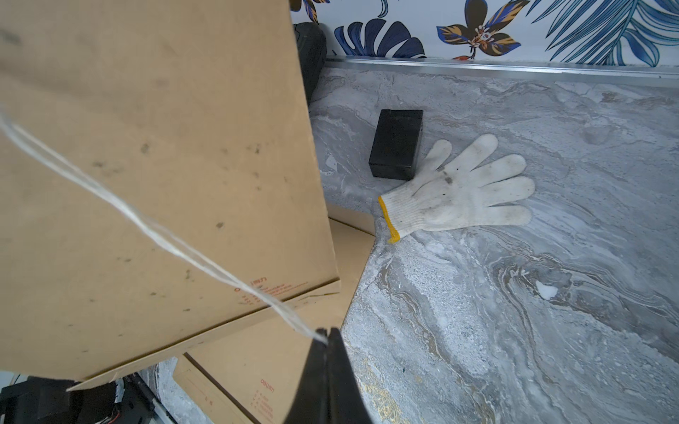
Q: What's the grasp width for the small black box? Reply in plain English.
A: Measured across, the small black box comes to 7.2 cm.
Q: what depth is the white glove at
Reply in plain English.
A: The white glove lies at roughly 36.4 cm from the camera.
